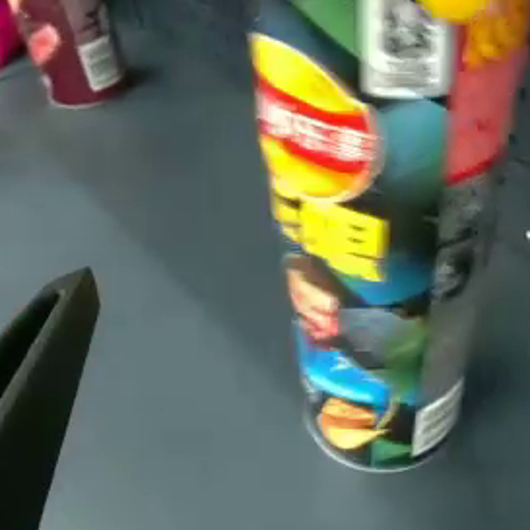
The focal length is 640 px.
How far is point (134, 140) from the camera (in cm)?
45.3
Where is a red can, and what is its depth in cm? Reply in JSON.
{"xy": [65, 37], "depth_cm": 45.1}
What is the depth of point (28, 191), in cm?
42.1
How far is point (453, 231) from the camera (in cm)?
17.0
